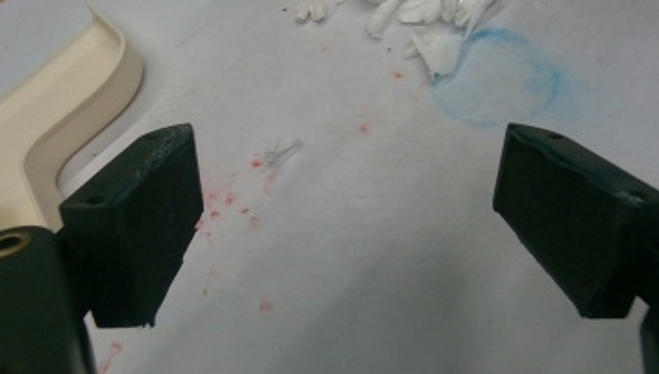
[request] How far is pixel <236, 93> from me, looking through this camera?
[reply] Approx. 19.1 centimeters
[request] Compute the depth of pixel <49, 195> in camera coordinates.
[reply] Approx. 17.9 centimeters
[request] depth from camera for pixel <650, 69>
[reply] Approx. 13.6 centimeters
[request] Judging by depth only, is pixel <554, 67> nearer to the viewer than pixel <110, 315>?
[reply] No
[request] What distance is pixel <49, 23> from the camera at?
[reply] Approx. 29.0 centimeters
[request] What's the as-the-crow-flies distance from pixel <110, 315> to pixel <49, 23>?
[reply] Approx. 30.8 centimeters
